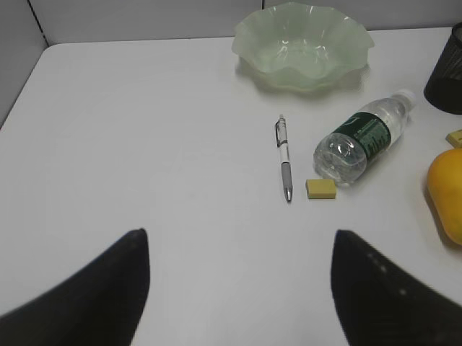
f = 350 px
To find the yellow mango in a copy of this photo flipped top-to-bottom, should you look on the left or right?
right
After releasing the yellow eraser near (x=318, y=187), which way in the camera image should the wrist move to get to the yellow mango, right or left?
right
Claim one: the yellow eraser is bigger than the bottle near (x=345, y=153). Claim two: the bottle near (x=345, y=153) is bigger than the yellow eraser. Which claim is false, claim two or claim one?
claim one
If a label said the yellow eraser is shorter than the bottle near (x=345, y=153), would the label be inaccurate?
no
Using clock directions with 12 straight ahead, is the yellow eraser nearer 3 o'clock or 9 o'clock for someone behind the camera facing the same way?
3 o'clock
